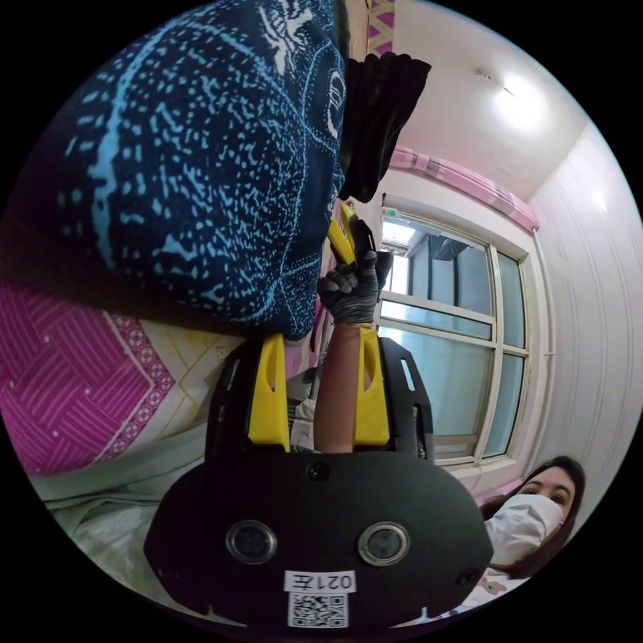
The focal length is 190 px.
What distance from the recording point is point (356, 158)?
1.234 ft

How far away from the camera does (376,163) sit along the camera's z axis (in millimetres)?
379
